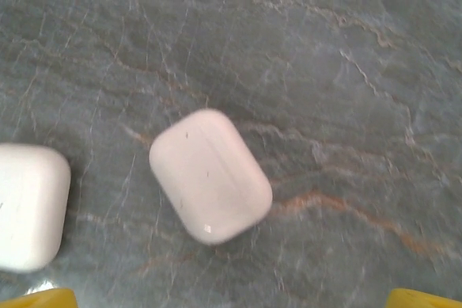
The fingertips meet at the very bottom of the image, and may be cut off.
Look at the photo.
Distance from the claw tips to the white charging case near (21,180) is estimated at 114 millimeters.
